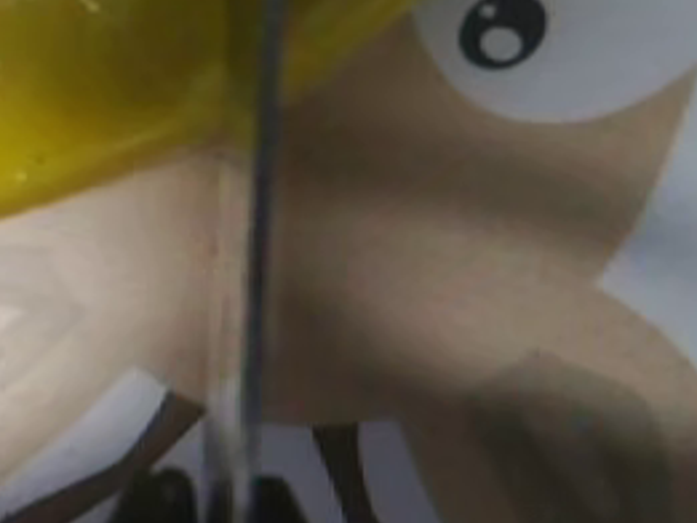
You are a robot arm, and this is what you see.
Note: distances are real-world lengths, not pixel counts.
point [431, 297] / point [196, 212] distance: 0.030 metres.
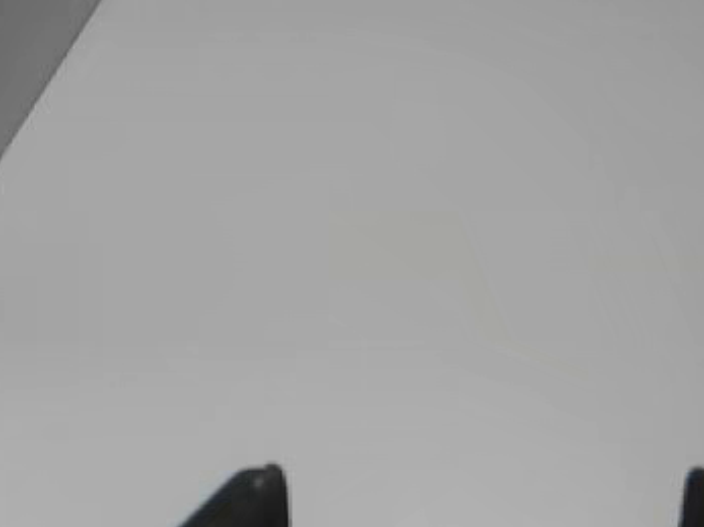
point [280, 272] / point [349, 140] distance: 0.092 metres.
